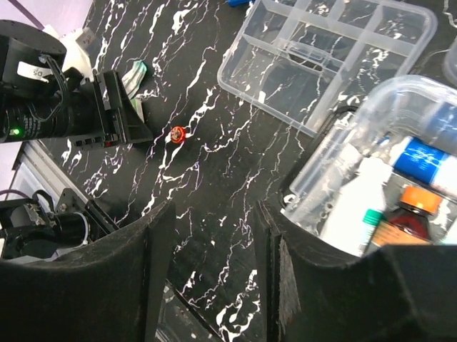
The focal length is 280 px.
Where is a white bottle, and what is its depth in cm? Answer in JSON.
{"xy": [354, 217], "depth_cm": 26.3}
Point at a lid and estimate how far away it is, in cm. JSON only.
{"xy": [418, 197], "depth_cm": 24.9}
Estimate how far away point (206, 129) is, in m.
0.409
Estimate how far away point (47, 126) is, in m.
0.313
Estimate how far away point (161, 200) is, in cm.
44.1
